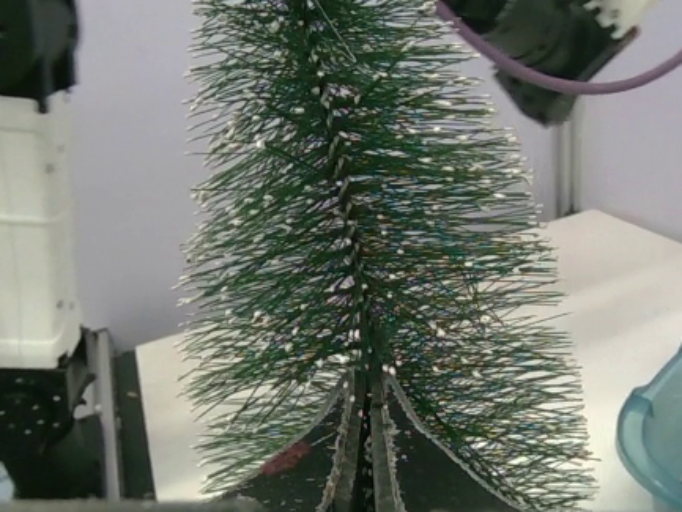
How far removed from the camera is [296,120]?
0.143m

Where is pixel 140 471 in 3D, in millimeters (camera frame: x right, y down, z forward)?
(-180, 195, 557)

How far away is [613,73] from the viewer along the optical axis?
858 millimetres

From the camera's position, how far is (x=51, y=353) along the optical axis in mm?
465

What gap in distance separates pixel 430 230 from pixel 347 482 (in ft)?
0.237

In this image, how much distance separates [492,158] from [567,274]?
2.213 feet

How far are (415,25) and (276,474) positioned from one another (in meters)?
0.107

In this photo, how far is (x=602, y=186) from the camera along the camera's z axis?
93.4 centimetres

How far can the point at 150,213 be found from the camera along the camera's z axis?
0.801 metres

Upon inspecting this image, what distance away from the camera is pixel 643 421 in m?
0.397

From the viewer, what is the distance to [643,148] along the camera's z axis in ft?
2.748

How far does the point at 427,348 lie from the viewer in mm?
142

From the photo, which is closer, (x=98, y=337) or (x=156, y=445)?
(x=156, y=445)

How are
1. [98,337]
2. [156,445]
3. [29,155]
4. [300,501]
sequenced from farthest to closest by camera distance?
[98,337], [156,445], [29,155], [300,501]

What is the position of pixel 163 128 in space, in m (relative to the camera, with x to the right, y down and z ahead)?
(-0.214, -0.153, 0.776)

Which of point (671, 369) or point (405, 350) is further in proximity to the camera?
point (671, 369)

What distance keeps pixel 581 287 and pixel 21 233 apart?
593 millimetres

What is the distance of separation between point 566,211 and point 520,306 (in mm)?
925

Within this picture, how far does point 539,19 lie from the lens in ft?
1.329

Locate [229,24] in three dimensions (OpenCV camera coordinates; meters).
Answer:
(-0.025, -0.052, 0.145)

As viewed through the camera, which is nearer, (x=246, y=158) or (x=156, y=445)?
(x=246, y=158)

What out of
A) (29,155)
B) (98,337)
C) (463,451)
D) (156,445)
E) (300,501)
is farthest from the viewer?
(98,337)
